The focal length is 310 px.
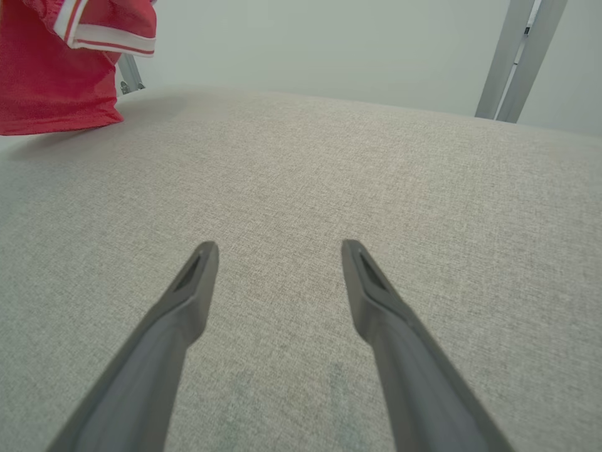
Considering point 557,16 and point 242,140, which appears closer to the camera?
point 242,140

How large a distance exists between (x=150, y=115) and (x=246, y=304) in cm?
34.0

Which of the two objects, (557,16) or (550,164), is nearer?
(550,164)

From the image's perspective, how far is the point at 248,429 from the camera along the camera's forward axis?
0.138m

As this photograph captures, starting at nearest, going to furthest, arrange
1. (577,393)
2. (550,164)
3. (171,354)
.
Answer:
1. (171,354)
2. (577,393)
3. (550,164)

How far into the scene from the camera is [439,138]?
312mm

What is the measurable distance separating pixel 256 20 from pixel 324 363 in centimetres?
76.7

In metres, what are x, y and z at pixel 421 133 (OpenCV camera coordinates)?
(0.119, -0.092, 0.323)

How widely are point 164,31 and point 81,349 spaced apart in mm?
909

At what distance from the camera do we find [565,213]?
22.4 cm

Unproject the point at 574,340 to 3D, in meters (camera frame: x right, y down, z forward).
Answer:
(0.132, 0.055, 0.158)

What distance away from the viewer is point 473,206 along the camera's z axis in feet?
0.756

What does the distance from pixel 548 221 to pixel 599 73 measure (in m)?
0.500

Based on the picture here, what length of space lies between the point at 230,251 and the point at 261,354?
0.241 feet

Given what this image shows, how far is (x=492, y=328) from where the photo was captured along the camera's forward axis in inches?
6.45

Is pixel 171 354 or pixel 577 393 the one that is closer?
pixel 171 354

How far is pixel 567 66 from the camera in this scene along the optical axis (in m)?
0.531

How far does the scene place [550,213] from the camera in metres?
0.223

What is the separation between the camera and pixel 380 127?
1.098 feet

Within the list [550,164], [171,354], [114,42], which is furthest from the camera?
[114,42]

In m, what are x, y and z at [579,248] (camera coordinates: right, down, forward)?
(0.168, 0.014, 0.200)

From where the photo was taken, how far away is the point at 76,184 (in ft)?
0.915

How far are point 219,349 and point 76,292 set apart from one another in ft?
0.376
